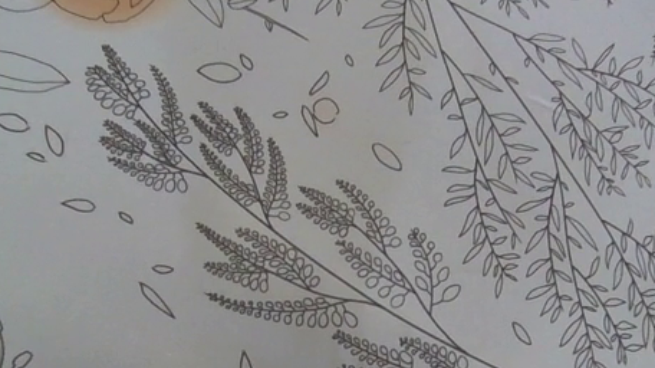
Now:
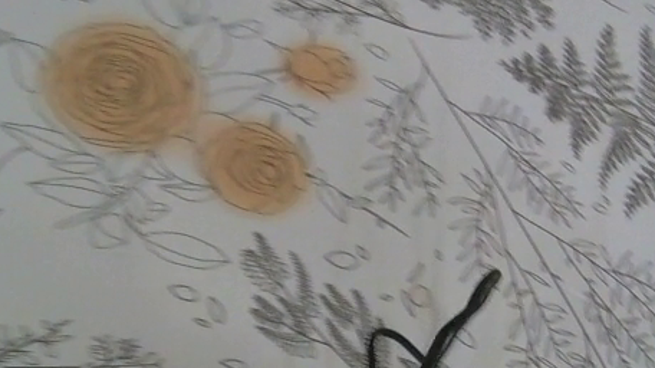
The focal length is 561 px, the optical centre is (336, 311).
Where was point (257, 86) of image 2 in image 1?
out of view
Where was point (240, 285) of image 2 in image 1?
[86, 109]
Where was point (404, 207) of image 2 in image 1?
[301, 5]
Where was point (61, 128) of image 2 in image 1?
out of view
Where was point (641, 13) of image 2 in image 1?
out of view
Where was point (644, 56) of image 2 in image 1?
out of view
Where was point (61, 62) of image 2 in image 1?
out of view
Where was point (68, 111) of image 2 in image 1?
out of view
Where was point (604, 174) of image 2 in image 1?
out of view
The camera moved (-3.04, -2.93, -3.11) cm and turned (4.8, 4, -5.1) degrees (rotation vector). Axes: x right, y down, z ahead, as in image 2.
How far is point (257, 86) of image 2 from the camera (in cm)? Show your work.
In image 1: out of view, so can't triangulate
Depth by eye: about 15.8 cm
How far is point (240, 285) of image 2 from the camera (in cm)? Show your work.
In image 1: (86, 109)
Lens distortion: small
With the camera's turn undone = (86, 109) rotated by (-4.8, -4, 5.1) degrees = (63, 132)
Parallax in x = 63 - 240 = -177 px
Pixels from centre = 63 - 336 = -273 px
Depth = (focal length * move right - pixels from centre * move ahead) / parallax = (561 * (-3.04) - (-273) * (-3.11)) / (-177) = (-1705.44 - 849.03) / (-177) = -2554.47 / (-177) = 14.4 cm
